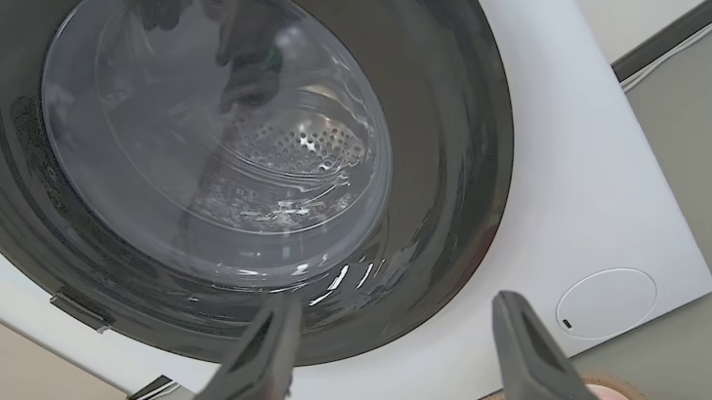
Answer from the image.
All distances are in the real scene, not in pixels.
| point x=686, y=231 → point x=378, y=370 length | 375 mm |
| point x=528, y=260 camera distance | 473 mm |
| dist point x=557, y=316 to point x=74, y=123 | 520 mm |
